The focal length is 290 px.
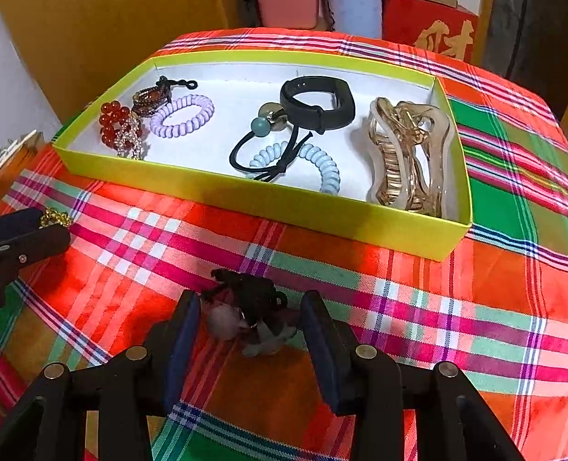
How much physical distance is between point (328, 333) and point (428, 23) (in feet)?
3.789

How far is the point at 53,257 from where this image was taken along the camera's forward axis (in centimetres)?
14.5

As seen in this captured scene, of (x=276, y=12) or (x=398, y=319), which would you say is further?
(x=276, y=12)

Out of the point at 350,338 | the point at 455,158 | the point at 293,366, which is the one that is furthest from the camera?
the point at 455,158

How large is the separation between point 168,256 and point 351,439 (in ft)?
0.421

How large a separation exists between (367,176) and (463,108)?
0.158 meters

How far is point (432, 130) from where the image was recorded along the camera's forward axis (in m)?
0.127

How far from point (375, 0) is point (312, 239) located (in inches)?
38.18

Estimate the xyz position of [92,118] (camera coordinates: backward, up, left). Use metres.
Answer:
(-0.195, 0.100, 0.166)

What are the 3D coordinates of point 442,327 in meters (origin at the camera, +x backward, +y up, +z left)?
(-0.117, -0.046, -0.078)

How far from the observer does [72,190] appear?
0.176 meters

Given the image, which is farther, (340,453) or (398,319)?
(398,319)

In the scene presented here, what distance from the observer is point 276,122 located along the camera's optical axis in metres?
0.187

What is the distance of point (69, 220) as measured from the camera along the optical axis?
0.531 feet

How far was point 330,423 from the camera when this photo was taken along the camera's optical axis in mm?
97

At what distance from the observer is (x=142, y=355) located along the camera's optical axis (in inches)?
2.76

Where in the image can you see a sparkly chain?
[131, 142]

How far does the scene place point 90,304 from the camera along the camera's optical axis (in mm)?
128
